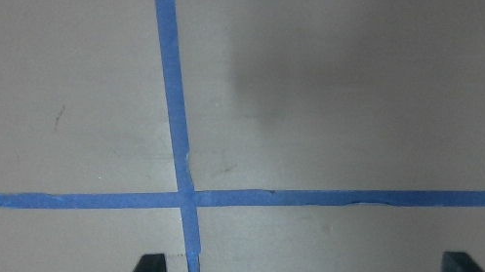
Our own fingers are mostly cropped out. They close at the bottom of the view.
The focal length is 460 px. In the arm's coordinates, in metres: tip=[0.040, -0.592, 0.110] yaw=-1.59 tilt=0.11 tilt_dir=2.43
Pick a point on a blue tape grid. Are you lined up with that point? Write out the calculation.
Blue tape grid: at (187, 199)
Going straight down, the gripper lands at: (308, 167)
Gap right in the picture ≈ -0.072 m
Gap up in the picture ≈ -0.021 m
Picture right, in the arm's axes = (cos(yaw), sin(yaw)) = (cos(-1.59), sin(-1.59)) = (-0.019, -1.000)
Picture up, in the arm's axes = (-sin(yaw), cos(yaw)) = (1.000, -0.019)
Move = gap right · picture right + gap up · picture up = -0.072 · (-0.019, -1.000) + (-0.021) · (1.000, -0.019) = (-0.020, 0.072) m
Target = tip + move = (0.040, -0.592) + (-0.020, 0.072) = (0.020, -0.520) m
Length of the move = √((-0.020)² + 0.072²) = 0.075 m
Lined up (within 0.02 m)? 0.075 ≥ 0.02, so no
